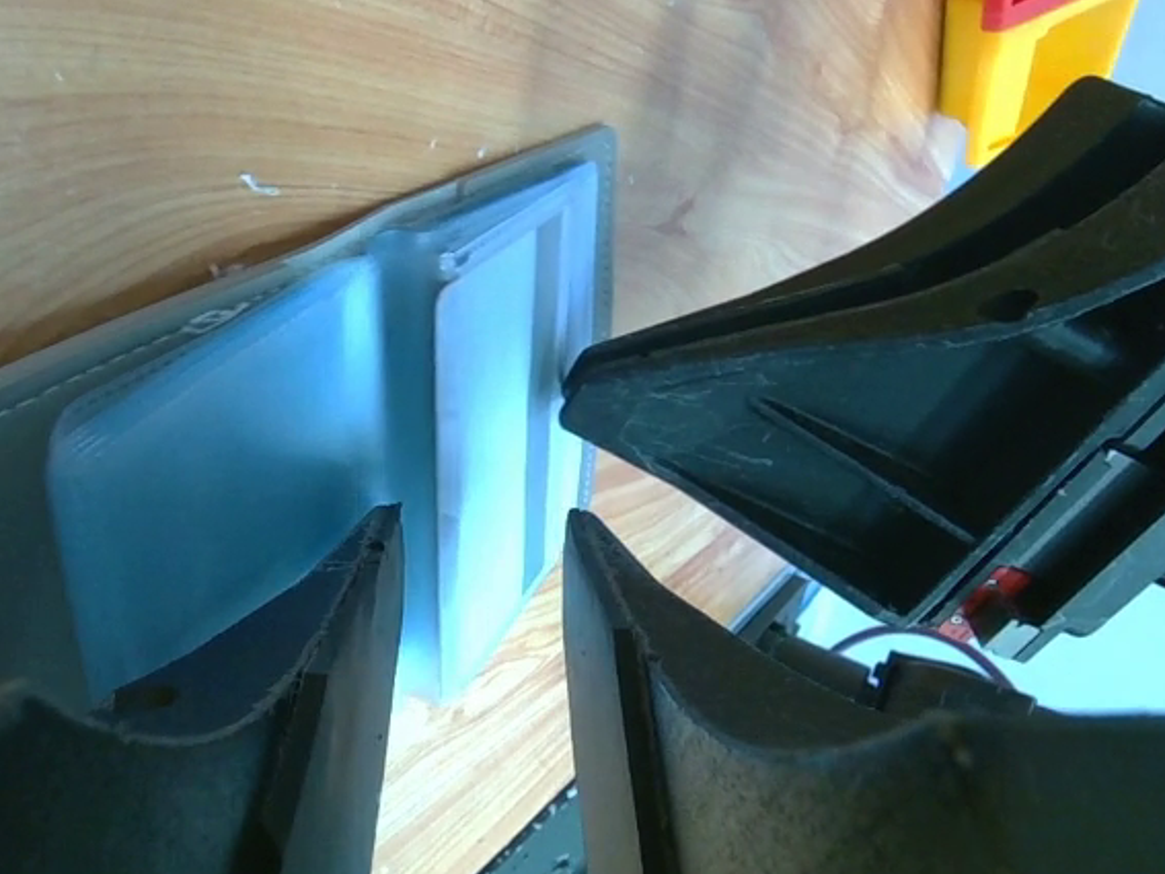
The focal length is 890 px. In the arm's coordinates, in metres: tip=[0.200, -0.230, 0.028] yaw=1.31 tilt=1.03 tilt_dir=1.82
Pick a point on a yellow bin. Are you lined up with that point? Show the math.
Yellow bin: at (1007, 70)
Going straight down, the gripper lands at: (450, 512)
Offset right in the picture ≈ 0.432 m
Offset up in the picture ≈ 0.048 m
Picture right, in the arm's axes = (cos(yaw), sin(yaw)) = (cos(1.31), sin(1.31)) = (0.258, 0.966)
Picture up, in the arm's axes = (-sin(yaw), cos(yaw)) = (-0.966, 0.258)
Move = offset right × picture right + offset up × picture up = 0.432 × (0.258, 0.966) + 0.048 × (-0.966, 0.258) = (0.065, 0.430) m
New position = tip + move = (0.200, -0.230) + (0.065, 0.430) = (0.265, 0.200) m
Length of the move = √(0.065² + 0.430²) = 0.435 m
Lined up (within 0.02 m)? 0.435 ≥ 0.02, so no
